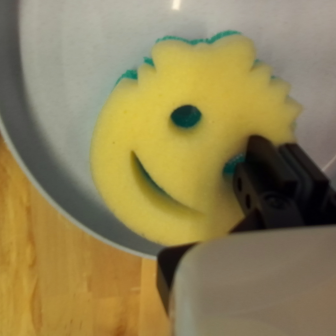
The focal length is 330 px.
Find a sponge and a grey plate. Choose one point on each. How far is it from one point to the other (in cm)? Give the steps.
Sponge: at (194, 168), depth ≈ 15.5 cm
Grey plate: at (57, 93), depth ≈ 17.6 cm
Gap in the image plane ≈ 8.0 cm
Depth gap = 17.6 − 15.5 = 2.1 cm
Distance = √(gap in the image plane² + depth gap²) = √(8.0² + 2.1²) = 8.3 cm
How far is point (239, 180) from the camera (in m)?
0.145
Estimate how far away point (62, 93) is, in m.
0.176
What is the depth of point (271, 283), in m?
0.067
